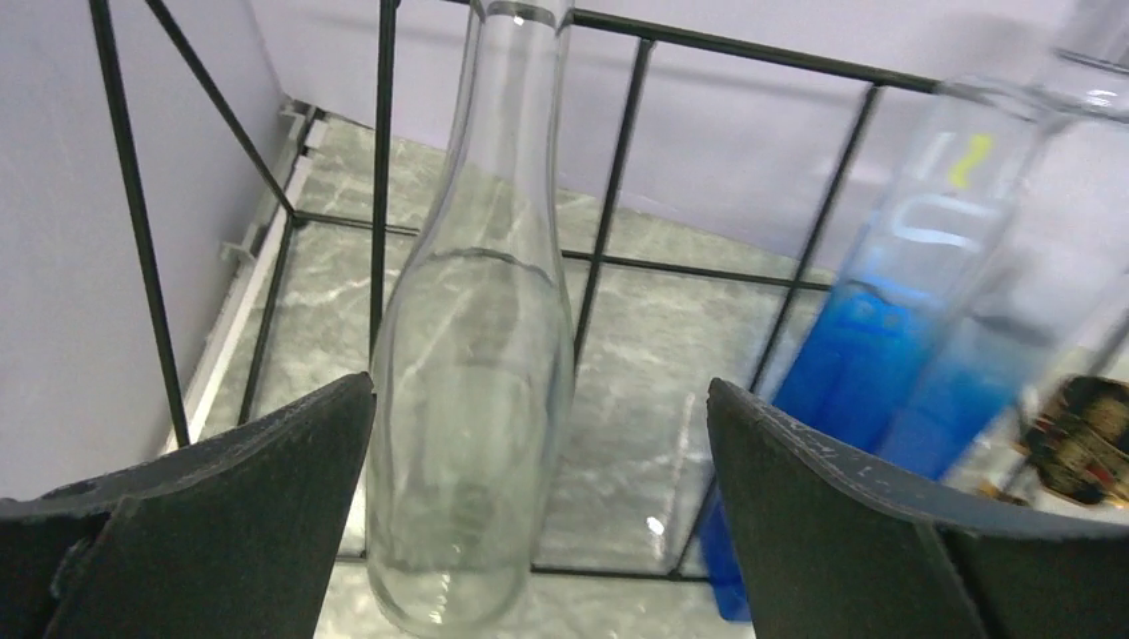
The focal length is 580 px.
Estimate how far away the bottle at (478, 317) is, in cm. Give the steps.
Physical size ≈ 7.6 cm
Edge pixels: (386, 313), (569, 322)
Apparent size = sqrt((569 - 386)^2 + (322 - 313)^2) = 183 px
Distance = focal length * physical size / apparent size = 580 * 7.6 / 183 = 24.1 cm
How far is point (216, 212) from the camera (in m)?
0.32
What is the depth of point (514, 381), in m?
0.24
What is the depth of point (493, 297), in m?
0.22
